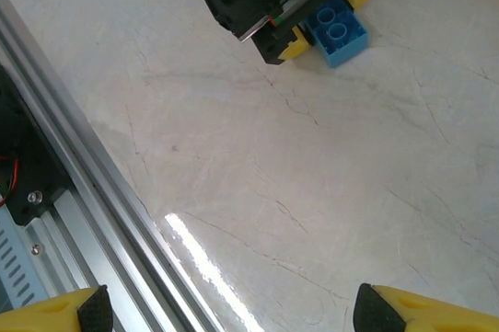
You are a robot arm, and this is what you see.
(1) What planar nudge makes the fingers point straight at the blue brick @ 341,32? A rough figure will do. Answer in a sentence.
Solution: Move the gripper 79 mm right and 47 mm up.
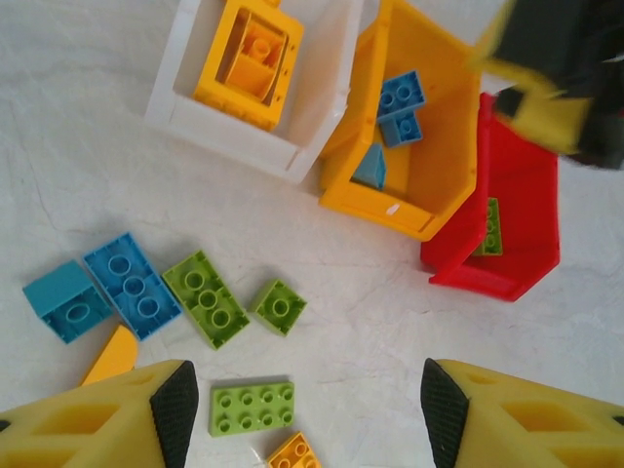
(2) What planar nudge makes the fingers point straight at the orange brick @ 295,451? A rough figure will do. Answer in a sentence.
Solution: Move the gripper 8 mm left and 190 mm down.
